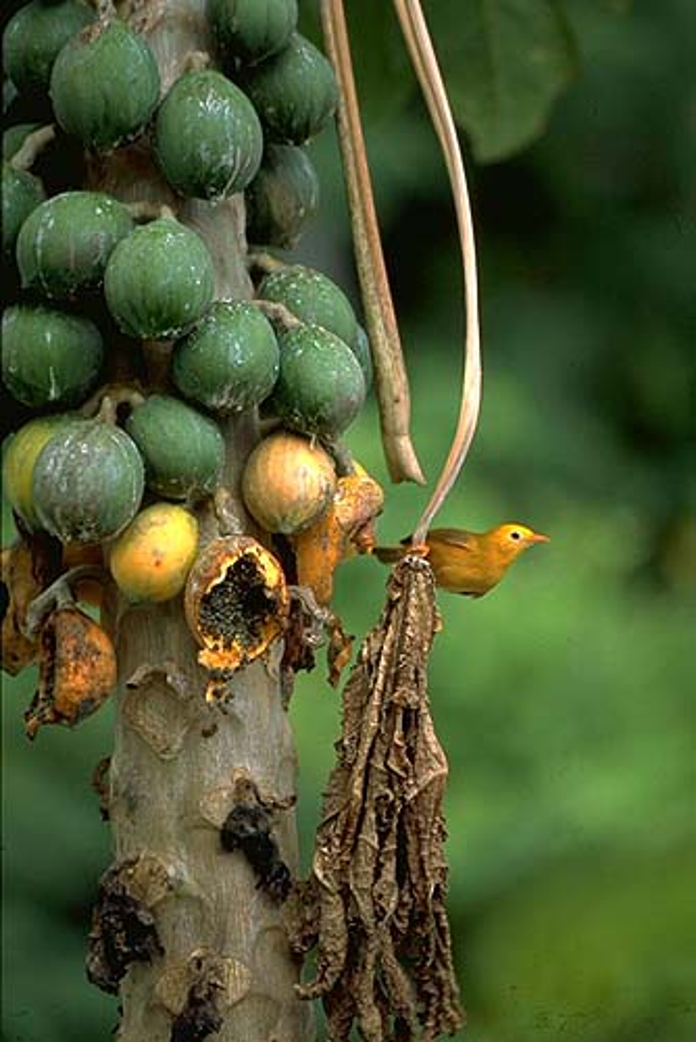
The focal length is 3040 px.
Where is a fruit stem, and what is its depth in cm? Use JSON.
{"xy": [59, 597], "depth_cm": 223.7}
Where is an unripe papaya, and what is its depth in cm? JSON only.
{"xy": [105, 86], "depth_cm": 216.1}
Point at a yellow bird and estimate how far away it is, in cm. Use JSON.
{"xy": [469, 555], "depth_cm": 234.6}
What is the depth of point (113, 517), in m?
2.145
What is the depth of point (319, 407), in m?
2.201
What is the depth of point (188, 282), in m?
2.142
